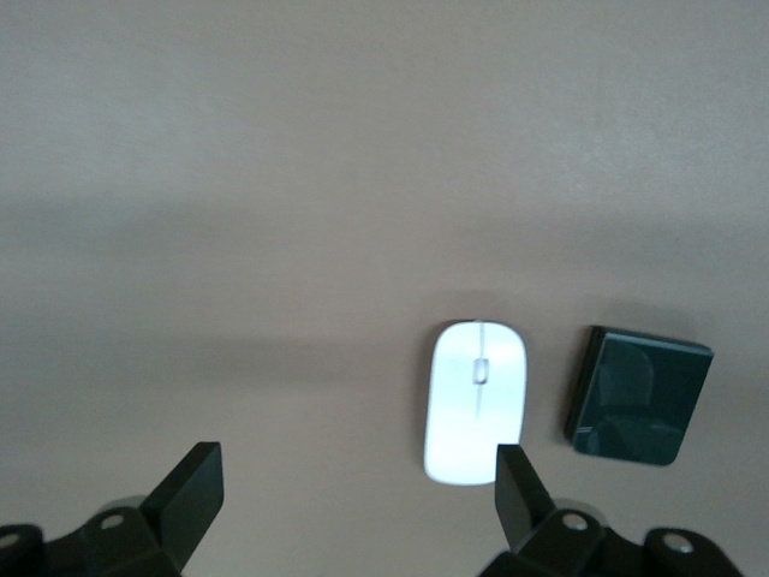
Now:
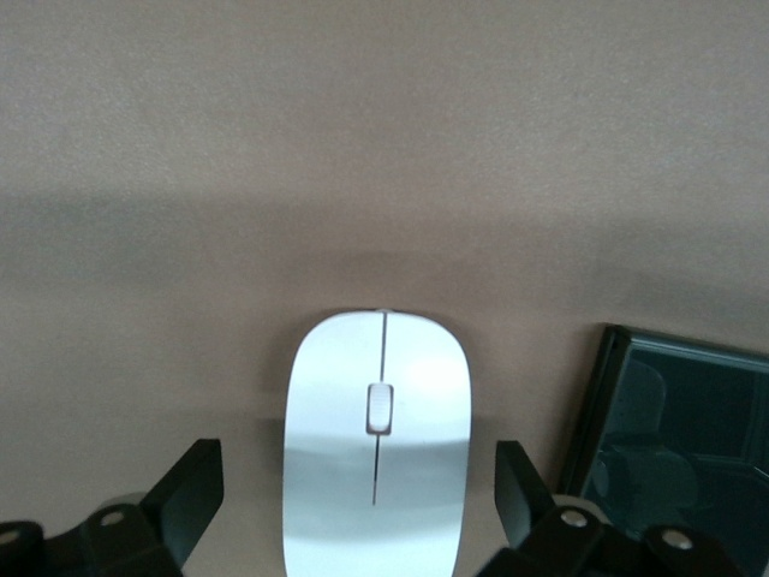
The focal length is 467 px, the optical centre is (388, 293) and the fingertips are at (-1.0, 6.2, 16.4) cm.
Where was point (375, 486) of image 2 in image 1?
[477, 410]
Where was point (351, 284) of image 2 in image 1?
[459, 306]
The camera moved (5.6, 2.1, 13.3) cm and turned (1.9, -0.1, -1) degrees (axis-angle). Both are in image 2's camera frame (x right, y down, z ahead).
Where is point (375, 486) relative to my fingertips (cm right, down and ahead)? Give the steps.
Match in image 1: (477, 410)
Lens distortion: small
Corrected for the turn = (477, 410) rotated by (-1.9, 0.1, 1) degrees = (476, 428)
Disparity in x = 476 - 375 = 101 px
Pixels from centre = 476 - 388 = 88 px
Depth = (focal length * move right - pixels from centre * move ahead) / disparity = (467 * 5.6 - 88 * 13.3) / 101 = (2615.2 - 1170.4) / 101 = 1444.8 / 101 = 14.3 cm
Right of the camera = (x - centre x) * depth / focal length = (375 - 388) * 14.3 / 467 = -0.4 cm
Down from the camera = (y - centre y) * depth / focal length = (486 - 293) * 14.3 / 467 = 5.9 cm
Offset = (right, down, depth) - fingertips = (-0.4, 5.9, 14.3) - (-1.0, 6.2, 16.4) = (0.6, -0.3, -2.1) cm
Between the fingers? yes
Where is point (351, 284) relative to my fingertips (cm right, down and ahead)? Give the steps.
Match in image 1: (459, 306)
Lens distortion: small
Corrected for the turn = (459, 306) rotated by (-1.9, 0.1, 1) degrees = (460, 323)
Disparity in x = 460 - 351 = 109 px
Pixels from centre = 460 - 388 = 72 px
Depth = (focal length * move right - pixels from centre * move ahead) / disparity = (467 * 5.6 - 72 * 13.3) / 109 = (2615.2 - 957.6) / 109 = 1657.6 / 109 = 15.2 cm
Right of the camera = (x - centre x) * depth / focal length = (351 - 388) * 15.2 / 467 = -1.2 cm
Down from the camera = (y - centre y) * depth / focal length = (284 - 293) * 15.2 / 467 = -0.3 cm
Offset = (right, down, depth) - fingertips = (-1.2, -0.3, 15.2) - (-1.0, 6.2, 16.4) = (-0.2, -6.5, -1.2) cm
Between the fingers? no
